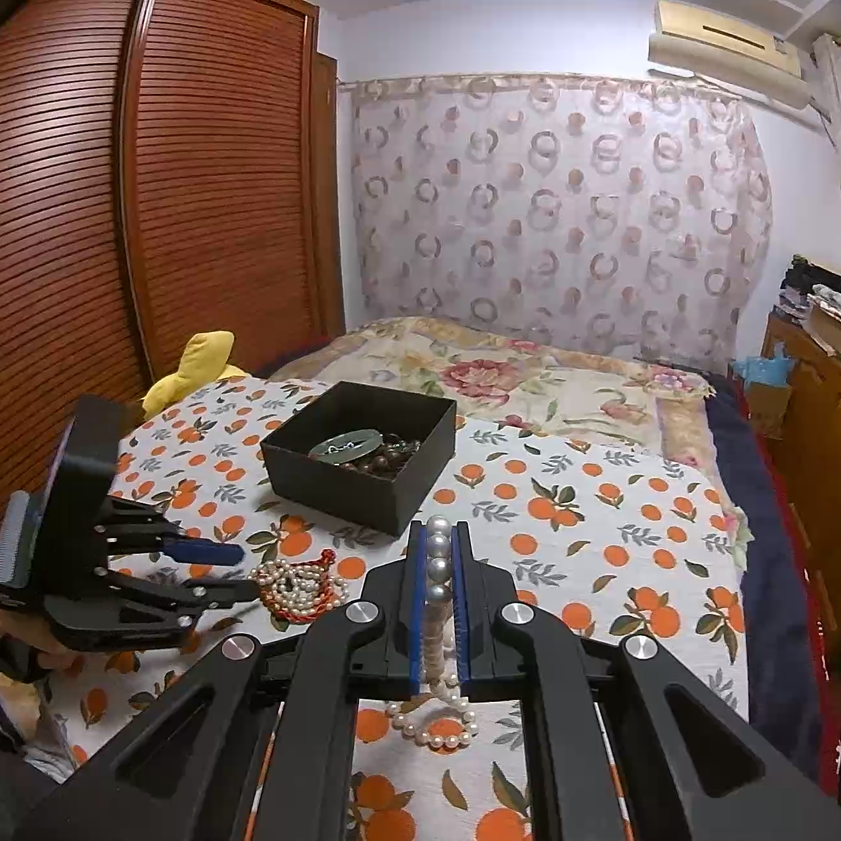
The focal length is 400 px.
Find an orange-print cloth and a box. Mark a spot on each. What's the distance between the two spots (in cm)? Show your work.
Orange-print cloth: at (607, 538), depth ≈ 29.0 cm
Box: at (370, 501), depth ≈ 28.3 cm
Offset across the image ≈ 18.7 cm
Depth offset = 29.0 − 28.3 = 0.7 cm
Total distance = √(offset across the image² + depth offset²) = √(18.7² + 0.7²) = 18.7 cm
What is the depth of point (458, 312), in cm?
221.1
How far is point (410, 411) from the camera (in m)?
0.38
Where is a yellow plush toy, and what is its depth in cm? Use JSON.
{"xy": [205, 360], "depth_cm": 66.4}
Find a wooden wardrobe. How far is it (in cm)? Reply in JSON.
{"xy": [194, 200], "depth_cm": 76.9}
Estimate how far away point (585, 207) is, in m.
1.67
